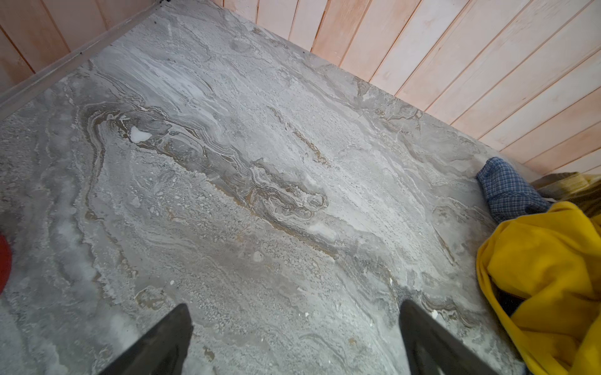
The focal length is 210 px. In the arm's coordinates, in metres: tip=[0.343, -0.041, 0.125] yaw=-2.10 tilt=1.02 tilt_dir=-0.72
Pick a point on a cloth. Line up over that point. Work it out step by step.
Cloth: at (514, 199)
Going straight down, the gripper lands at: (255, 318)
Gap right in the image ≈ 0.378 m
Gap up in the image ≈ 0.148 m
Image right, in the arm's axes = (cos(yaw), sin(yaw)) = (cos(-2.10), sin(-2.10)) = (-0.505, -0.863)
Image up, in the arm's axes = (-sin(yaw), cos(yaw)) = (0.863, -0.505)
Move = gap right × image right + gap up × image up = 0.378 × (-0.505, -0.863) + 0.148 × (0.863, -0.505) = (-0.063, -0.401) m
Goal = tip + move = (0.343, -0.041) + (-0.063, -0.401) = (0.280, -0.442) m
Distance to move = √((-0.063)² + (-0.401)²) = 0.406 m
Lined up to begin with (within 0.02 m)? 0.406 ≥ 0.02, so no
